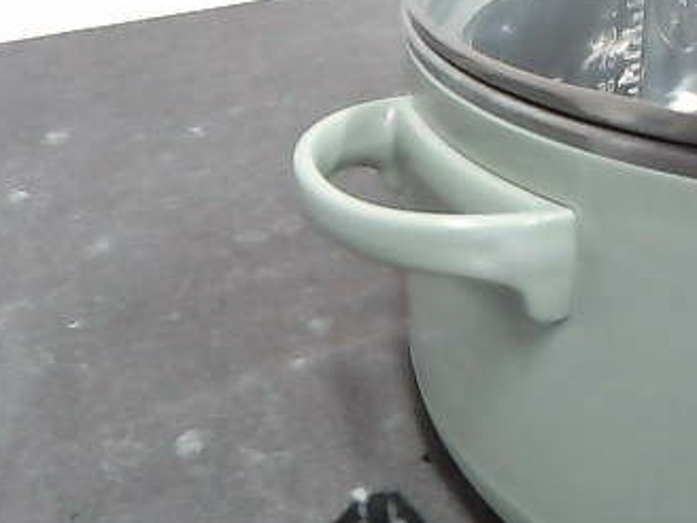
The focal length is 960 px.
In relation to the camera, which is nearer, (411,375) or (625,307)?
(625,307)

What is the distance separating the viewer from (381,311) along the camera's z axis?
14.89 inches

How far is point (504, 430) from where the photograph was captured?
0.232m

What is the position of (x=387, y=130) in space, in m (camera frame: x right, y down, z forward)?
(0.010, -0.032, 0.236)

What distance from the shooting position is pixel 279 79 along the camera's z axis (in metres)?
0.609

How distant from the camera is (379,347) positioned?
14.12 inches

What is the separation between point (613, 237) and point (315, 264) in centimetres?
24.5

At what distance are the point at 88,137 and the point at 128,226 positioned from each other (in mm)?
121

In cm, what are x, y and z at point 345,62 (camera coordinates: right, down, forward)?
(-0.2, -12.5, 62.2)

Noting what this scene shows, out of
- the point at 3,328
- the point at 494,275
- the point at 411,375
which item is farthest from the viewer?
the point at 3,328

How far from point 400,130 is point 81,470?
16.6 cm

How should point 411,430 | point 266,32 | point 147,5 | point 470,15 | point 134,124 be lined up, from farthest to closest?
point 147,5 > point 266,32 > point 134,124 > point 411,430 > point 470,15

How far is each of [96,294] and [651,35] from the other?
24.3 cm

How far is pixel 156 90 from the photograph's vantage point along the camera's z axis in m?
0.616

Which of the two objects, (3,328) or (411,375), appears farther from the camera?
(3,328)

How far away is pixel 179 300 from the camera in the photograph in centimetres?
40.3

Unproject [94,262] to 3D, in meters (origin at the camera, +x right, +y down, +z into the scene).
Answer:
(-0.114, 0.001, 0.437)

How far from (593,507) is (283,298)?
20.2 cm

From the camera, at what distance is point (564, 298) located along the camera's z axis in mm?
192

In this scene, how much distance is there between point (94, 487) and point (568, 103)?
0.206 m

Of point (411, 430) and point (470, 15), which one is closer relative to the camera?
point (470, 15)

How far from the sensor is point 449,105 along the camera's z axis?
210 mm

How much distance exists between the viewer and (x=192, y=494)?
303 millimetres
